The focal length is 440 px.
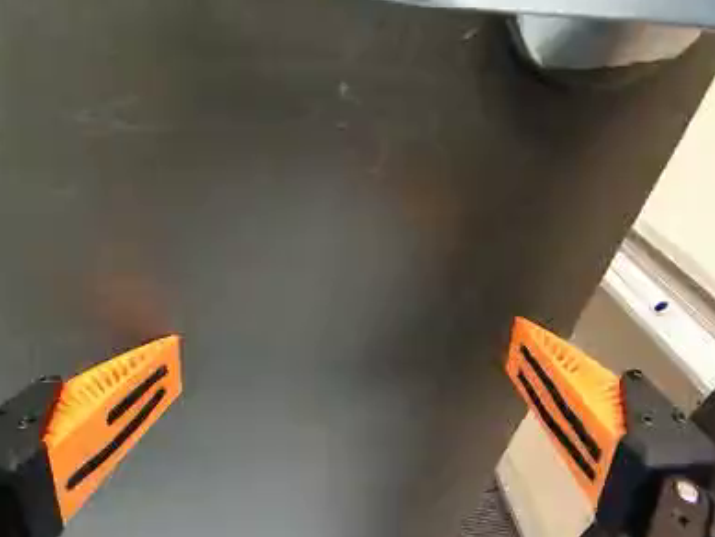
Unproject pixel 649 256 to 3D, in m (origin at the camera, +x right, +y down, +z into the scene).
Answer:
(0.379, -0.018, 0.592)

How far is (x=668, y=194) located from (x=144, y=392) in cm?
62.7

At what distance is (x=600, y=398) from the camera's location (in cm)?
13.7

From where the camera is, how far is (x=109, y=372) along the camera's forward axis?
14.0 centimetres

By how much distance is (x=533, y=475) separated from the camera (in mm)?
967

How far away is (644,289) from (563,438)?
49.6cm

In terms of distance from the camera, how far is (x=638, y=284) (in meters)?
0.565

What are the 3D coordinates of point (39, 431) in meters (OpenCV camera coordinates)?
(-0.085, 0.043, 0.116)

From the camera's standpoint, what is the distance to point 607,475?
0.413ft

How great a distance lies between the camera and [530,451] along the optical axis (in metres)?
0.983

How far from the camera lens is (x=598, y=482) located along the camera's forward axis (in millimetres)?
130

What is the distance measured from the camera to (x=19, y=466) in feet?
0.337

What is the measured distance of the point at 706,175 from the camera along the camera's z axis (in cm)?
50.8

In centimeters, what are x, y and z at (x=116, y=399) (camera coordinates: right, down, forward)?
(-7.8, 4.2, 14.0)
